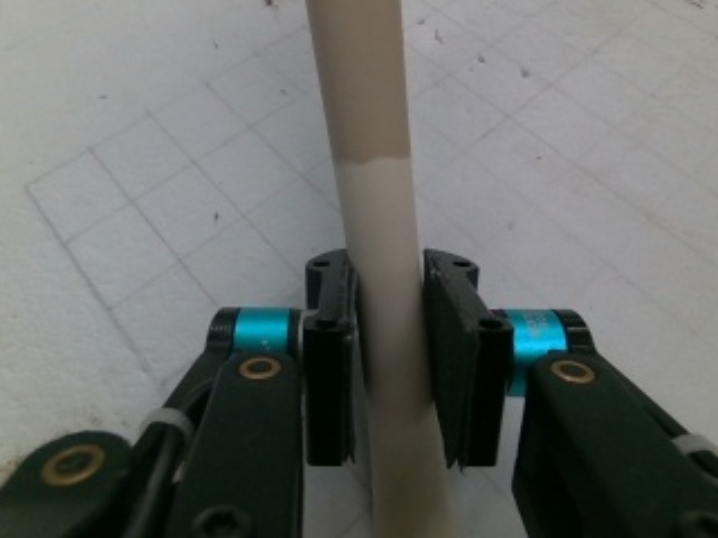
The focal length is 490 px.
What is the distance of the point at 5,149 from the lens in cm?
13.5

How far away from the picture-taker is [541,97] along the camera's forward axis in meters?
0.149

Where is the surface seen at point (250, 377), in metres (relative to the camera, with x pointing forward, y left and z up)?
(0.067, 0.015, -0.015)

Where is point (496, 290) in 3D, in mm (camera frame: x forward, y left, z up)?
(119, -33, -5)

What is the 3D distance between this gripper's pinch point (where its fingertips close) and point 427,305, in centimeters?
2.1

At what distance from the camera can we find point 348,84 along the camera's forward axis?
0.272 ft

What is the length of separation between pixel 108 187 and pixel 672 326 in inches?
5.78

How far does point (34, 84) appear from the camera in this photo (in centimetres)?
14.7

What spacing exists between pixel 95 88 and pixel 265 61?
0.175ft

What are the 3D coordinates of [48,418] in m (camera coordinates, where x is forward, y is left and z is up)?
(0.102, 0.067, -0.032)

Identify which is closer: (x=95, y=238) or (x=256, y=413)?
(x=256, y=413)

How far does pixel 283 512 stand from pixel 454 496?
1.88 inches

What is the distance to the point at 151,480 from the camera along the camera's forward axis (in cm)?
5.7

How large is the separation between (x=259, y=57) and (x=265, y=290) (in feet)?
0.272

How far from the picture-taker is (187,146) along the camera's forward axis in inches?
5.39

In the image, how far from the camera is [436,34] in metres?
0.161

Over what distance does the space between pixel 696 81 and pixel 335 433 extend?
15.8cm

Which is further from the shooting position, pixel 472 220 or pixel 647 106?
pixel 647 106

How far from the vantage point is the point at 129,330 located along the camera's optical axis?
11.1cm

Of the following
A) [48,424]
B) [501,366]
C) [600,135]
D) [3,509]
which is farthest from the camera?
[600,135]

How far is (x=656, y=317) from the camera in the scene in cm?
11.7

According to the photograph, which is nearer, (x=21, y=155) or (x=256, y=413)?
(x=256, y=413)

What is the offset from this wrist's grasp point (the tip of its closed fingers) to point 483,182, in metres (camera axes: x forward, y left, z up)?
(0.020, -0.028, 0.031)

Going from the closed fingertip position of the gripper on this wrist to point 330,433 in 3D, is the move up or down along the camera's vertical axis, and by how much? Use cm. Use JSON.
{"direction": "down", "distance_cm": 1.8}

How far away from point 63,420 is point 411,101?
123mm

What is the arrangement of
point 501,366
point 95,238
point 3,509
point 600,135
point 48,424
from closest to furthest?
point 3,509
point 501,366
point 48,424
point 95,238
point 600,135

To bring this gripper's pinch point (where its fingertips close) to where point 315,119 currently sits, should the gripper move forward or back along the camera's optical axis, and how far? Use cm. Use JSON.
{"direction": "forward", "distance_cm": 2.9}
